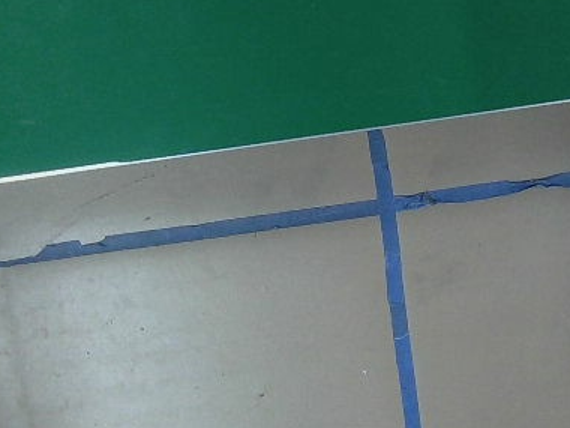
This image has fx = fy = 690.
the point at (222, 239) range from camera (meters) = 0.439
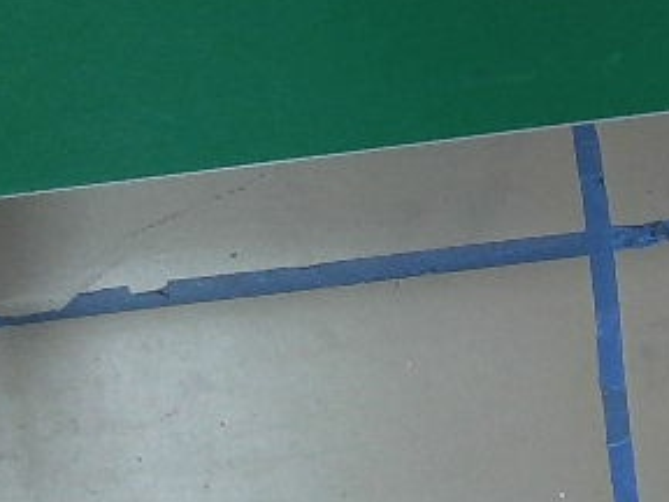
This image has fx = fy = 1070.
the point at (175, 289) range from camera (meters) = 0.454
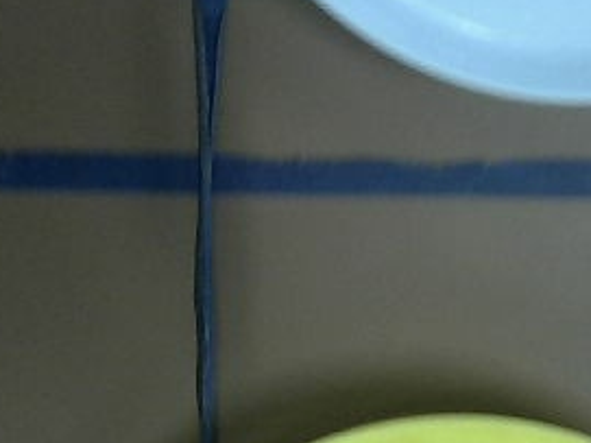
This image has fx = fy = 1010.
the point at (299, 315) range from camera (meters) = 0.274
